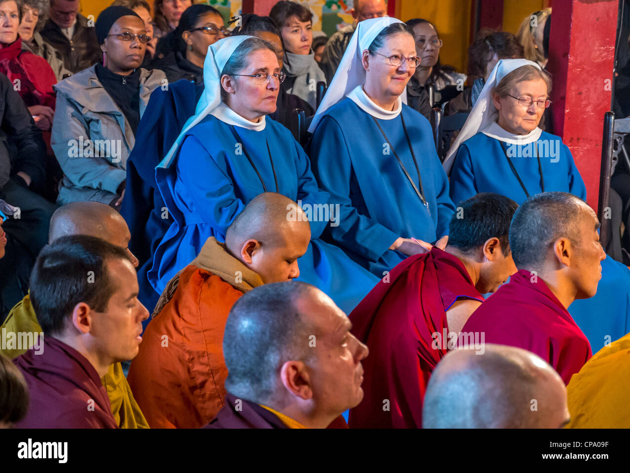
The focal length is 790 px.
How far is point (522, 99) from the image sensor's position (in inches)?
171

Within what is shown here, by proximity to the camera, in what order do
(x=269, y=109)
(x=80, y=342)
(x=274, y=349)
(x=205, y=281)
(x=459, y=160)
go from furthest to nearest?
(x=459, y=160), (x=269, y=109), (x=205, y=281), (x=80, y=342), (x=274, y=349)

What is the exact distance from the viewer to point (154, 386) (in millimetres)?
2520

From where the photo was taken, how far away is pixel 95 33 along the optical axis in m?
5.26

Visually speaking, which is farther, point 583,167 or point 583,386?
point 583,167

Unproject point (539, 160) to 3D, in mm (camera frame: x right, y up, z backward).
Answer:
(1286, 433, -4542)

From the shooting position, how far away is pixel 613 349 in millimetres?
2195

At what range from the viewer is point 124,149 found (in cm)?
437

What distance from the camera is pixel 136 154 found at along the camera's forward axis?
13.1 feet

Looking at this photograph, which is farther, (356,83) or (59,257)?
(356,83)

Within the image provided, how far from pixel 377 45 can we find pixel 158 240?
1.50 m

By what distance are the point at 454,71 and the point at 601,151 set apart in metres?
1.41

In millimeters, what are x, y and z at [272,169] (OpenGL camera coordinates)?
(-206, 327, -3886)

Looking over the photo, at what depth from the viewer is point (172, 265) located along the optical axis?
149 inches

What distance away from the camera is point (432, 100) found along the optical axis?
518 centimetres

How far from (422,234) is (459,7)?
13.8 feet

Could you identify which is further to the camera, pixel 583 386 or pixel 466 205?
pixel 466 205

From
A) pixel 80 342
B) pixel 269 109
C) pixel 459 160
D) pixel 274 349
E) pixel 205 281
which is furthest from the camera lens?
pixel 459 160

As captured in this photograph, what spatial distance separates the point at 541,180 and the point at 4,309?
2995 millimetres

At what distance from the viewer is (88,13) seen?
6.59 meters

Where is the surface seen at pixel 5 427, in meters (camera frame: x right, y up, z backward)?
(-0.61, -0.38, -1.57)

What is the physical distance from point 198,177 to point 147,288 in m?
0.65

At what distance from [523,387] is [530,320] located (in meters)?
1.08
